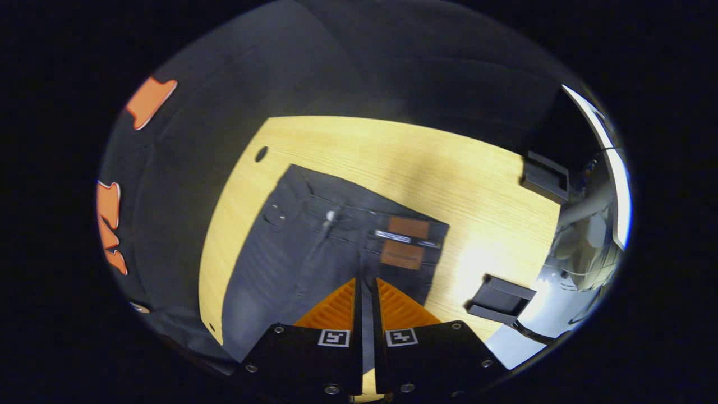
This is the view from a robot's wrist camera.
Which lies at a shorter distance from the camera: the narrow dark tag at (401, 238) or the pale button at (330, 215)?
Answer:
It's the narrow dark tag.
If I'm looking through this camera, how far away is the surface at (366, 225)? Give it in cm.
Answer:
It's roughly 21.4 centimetres from the lens.
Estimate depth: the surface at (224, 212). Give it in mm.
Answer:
About 430 millimetres from the camera.
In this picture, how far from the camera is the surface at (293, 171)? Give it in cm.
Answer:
Around 32.8 centimetres.
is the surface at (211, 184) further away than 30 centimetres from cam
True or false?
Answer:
true
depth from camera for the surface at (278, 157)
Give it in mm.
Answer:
Estimated at 388 millimetres.
